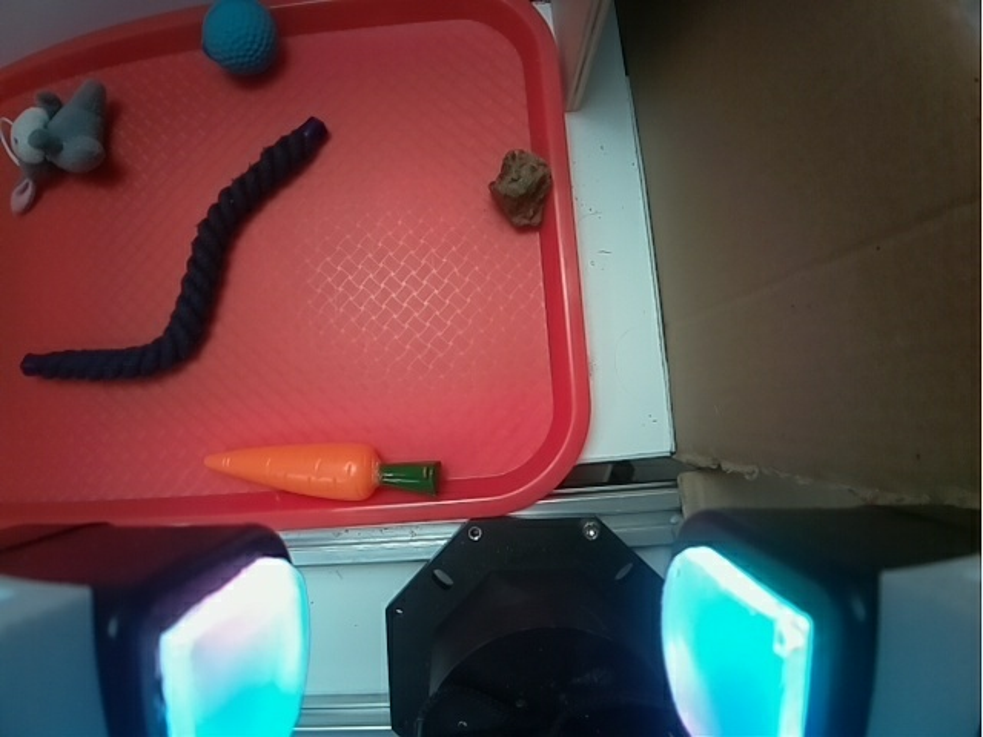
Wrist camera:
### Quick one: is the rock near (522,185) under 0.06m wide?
Yep

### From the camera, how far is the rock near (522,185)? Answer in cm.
Roughly 25.4cm

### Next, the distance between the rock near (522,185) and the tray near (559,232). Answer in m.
Roughly 0.032m

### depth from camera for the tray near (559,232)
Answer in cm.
Roughly 26.8cm

